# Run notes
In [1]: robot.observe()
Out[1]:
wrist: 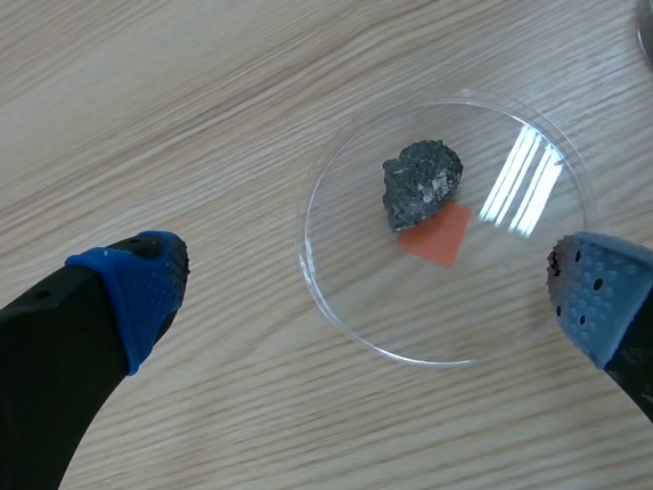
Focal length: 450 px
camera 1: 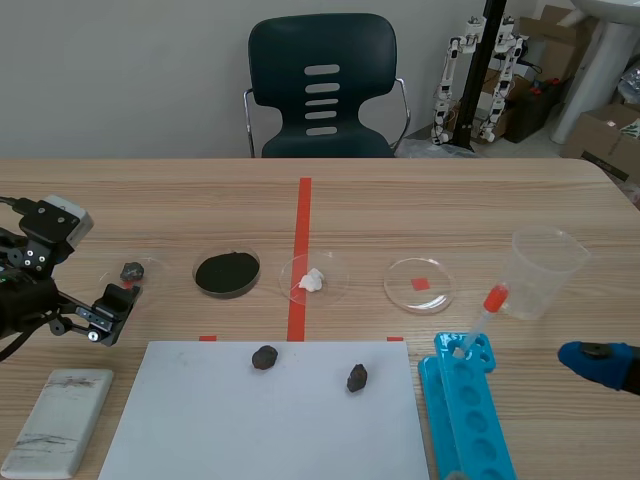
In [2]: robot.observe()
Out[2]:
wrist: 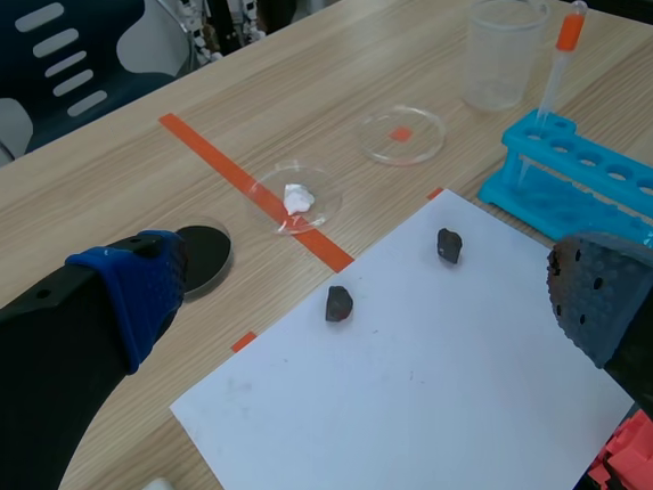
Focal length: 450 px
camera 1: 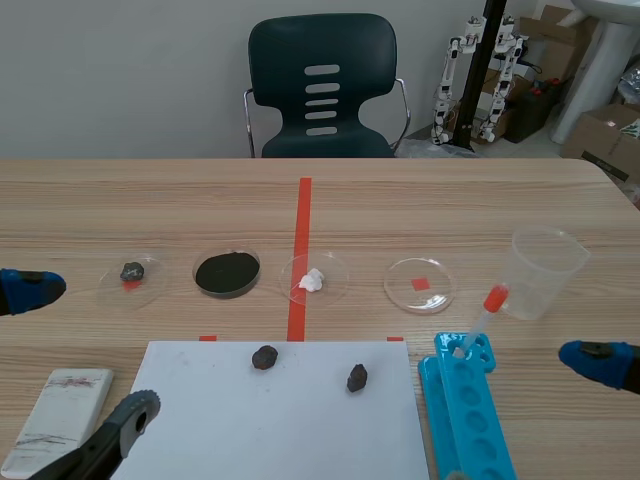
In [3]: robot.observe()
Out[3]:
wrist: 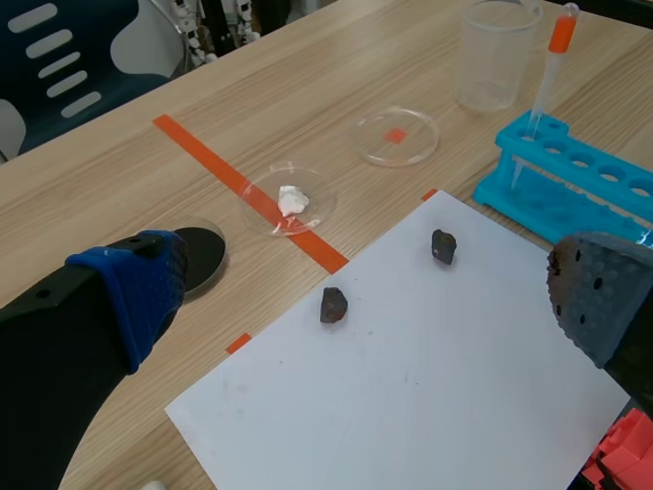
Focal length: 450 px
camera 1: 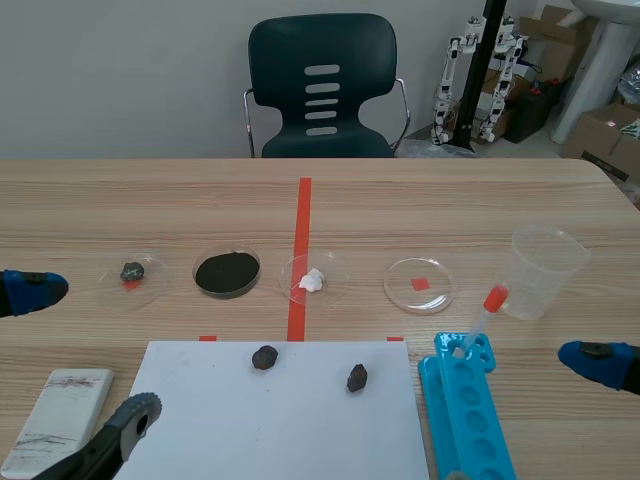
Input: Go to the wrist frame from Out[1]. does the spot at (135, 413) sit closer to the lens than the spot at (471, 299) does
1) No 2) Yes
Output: 1)
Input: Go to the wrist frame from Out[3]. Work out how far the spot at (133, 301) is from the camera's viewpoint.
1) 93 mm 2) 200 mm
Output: 1)
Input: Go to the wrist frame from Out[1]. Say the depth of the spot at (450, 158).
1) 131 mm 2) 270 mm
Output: 1)
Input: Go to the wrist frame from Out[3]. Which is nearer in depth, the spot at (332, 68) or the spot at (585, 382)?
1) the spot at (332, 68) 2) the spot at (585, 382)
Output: 2)
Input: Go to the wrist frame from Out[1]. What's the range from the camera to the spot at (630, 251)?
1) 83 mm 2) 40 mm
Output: 1)
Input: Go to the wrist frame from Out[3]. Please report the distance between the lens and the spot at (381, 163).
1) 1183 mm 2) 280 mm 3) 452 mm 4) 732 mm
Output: 3)
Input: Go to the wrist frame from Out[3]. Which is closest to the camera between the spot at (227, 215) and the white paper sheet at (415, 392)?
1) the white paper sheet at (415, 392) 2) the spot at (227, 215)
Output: 1)
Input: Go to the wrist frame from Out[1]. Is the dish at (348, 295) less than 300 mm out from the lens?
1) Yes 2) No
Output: 1)
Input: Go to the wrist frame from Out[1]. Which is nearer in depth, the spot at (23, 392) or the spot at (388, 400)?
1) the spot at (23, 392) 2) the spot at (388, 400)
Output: 1)
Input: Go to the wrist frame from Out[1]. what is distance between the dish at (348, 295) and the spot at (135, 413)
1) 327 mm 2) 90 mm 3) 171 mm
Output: 2)
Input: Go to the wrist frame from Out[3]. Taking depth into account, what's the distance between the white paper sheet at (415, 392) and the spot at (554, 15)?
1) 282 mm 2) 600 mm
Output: 2)
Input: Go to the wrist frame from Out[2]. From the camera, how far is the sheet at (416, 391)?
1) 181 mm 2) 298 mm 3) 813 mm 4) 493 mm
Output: 2)
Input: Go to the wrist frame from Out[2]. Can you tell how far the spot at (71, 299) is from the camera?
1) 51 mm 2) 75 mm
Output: 2)
